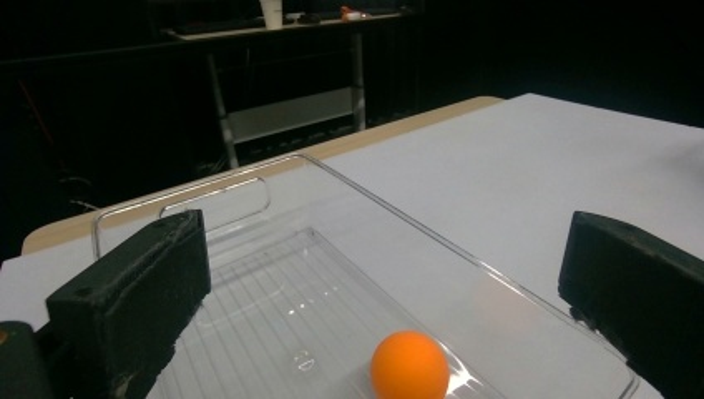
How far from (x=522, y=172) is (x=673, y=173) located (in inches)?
6.48

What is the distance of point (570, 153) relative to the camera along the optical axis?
464 millimetres

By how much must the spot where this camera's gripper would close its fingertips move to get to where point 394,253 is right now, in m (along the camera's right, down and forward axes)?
(0.027, 0.039, 0.199)

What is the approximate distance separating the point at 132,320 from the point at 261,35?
1212mm

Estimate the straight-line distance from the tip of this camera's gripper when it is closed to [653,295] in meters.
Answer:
0.067

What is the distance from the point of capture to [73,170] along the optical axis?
55.12 inches

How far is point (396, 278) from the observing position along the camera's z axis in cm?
28.6

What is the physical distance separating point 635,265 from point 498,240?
0.261 m

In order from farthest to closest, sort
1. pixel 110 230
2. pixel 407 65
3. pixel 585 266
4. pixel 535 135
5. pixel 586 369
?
pixel 407 65 → pixel 535 135 → pixel 110 230 → pixel 586 369 → pixel 585 266

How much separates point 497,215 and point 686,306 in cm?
30.4

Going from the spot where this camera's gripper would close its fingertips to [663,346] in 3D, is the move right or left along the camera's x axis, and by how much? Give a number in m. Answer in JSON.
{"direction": "right", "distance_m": 0.048}

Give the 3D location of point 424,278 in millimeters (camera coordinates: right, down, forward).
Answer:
(57, 62, 285)

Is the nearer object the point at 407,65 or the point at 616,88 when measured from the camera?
the point at 616,88

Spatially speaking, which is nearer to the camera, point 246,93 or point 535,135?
point 535,135

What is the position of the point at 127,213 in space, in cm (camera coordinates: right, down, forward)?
(-15.5, 1.0, 24.6)

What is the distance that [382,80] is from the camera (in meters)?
2.219

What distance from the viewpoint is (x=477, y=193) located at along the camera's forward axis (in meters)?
0.390

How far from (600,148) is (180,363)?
529 mm

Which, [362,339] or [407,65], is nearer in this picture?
[362,339]

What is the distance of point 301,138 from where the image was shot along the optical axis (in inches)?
88.00

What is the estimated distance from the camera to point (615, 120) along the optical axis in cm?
55.5

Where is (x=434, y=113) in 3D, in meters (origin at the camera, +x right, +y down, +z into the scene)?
(0.154, -0.161, 0.675)

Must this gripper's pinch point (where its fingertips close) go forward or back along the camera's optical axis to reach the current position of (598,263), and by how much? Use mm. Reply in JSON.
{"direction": "back", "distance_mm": 34}

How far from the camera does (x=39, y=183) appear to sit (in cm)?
98.6

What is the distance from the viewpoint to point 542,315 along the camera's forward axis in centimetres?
24.9

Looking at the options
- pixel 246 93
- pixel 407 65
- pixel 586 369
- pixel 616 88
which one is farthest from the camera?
pixel 407 65

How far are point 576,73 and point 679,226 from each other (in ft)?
2.140
